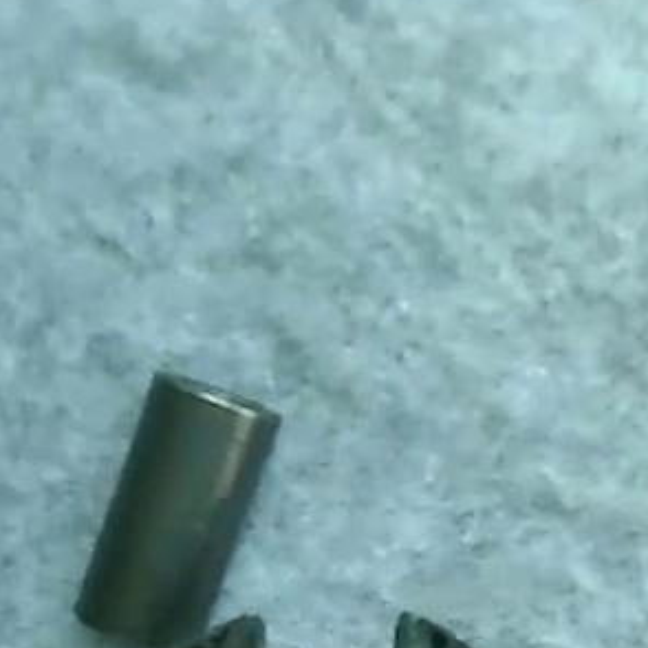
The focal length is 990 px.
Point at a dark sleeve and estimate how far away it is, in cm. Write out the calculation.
Location: (179, 508)
Edges: (132, 643), (220, 391)
Apparent size = sqrt((220 - 132)^2 + (643 - 391)^2) = 267 px
True size ≈ 3.5 cm
Depth = focal length * true size / apparent size = 990 * 3.5 / 267 = 13.0 cm
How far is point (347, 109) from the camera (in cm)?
13.2
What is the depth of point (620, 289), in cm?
13.3
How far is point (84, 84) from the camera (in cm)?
13.3
